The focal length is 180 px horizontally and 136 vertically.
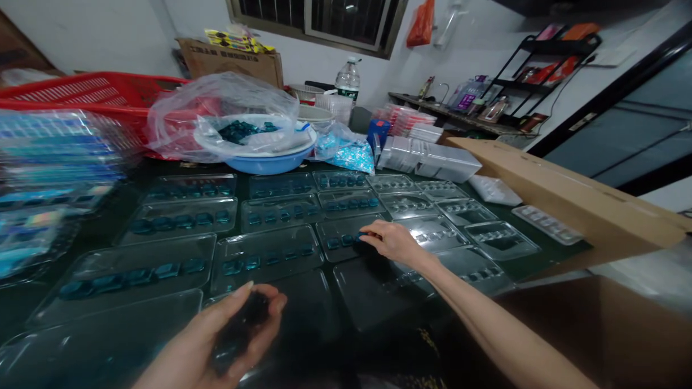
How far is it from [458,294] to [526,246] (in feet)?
1.083

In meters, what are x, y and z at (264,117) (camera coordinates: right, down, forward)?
(-0.233, -0.296, 0.511)

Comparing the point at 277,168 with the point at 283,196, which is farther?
the point at 277,168

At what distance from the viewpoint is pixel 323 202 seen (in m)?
0.431

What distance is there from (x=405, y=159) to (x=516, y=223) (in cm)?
39.3

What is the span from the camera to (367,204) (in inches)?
17.53

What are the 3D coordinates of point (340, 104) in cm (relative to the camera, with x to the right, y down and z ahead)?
(-2.5, -56.1, 80.4)

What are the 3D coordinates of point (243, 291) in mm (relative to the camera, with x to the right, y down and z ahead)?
(-95, 120, 177)

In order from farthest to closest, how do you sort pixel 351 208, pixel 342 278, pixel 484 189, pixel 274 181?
pixel 484 189 > pixel 274 181 > pixel 351 208 > pixel 342 278

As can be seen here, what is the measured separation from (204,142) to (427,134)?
2.199 ft

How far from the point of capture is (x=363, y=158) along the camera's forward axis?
0.573 m

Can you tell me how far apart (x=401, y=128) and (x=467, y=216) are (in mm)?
605

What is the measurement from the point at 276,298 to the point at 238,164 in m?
0.419

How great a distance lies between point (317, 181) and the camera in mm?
499

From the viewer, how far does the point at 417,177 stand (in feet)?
2.038

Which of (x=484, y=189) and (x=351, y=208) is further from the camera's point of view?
(x=484, y=189)

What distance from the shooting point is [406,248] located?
26.3 centimetres

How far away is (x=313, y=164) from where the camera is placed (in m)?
0.587

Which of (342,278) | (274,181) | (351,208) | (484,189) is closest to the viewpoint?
(342,278)

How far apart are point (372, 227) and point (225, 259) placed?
0.802ft

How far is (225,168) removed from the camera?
496mm

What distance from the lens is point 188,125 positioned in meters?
0.344

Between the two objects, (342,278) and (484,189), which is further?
(484,189)
